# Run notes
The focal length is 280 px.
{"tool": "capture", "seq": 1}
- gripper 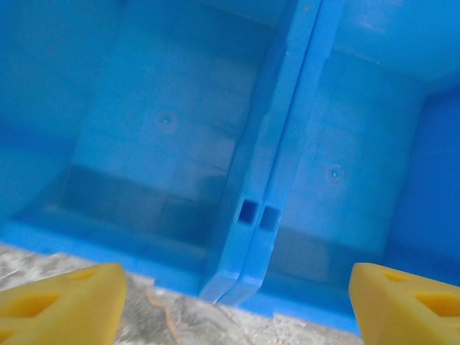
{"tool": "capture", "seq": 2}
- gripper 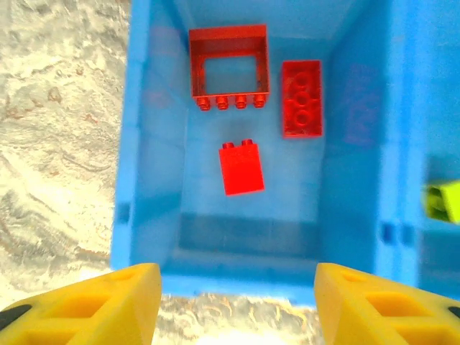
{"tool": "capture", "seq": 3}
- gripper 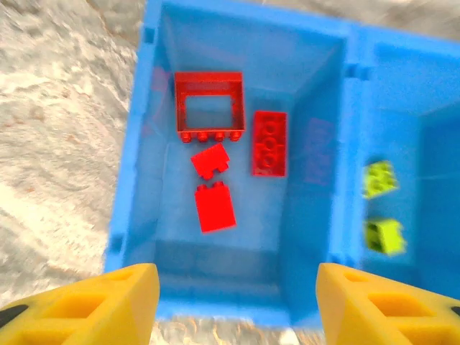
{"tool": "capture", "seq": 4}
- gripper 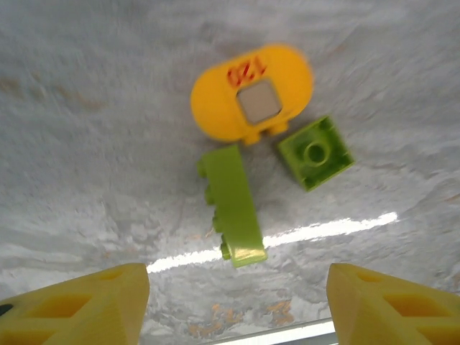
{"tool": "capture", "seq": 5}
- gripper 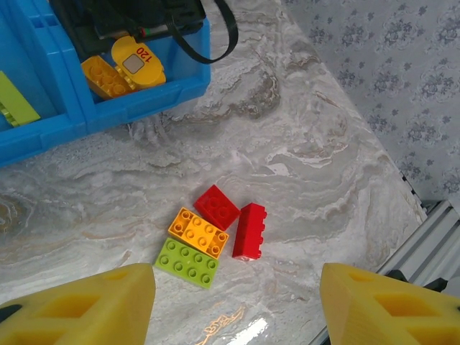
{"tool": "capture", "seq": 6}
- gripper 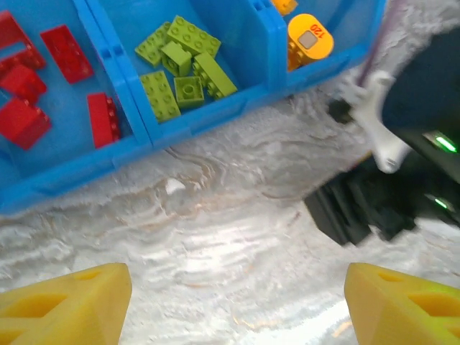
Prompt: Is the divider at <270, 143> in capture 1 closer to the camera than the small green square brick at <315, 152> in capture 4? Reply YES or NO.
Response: YES

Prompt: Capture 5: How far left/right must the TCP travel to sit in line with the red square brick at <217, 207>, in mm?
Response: 22 millimetres to the left

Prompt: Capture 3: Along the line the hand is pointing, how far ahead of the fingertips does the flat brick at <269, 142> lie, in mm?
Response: about 197 millimetres

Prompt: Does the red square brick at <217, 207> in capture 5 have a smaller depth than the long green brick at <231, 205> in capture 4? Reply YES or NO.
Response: NO

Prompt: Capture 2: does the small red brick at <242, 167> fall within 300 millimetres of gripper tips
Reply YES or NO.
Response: YES

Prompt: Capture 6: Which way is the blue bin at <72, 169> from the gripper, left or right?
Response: left

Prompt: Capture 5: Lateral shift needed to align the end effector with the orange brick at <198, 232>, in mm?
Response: 42 millimetres to the left

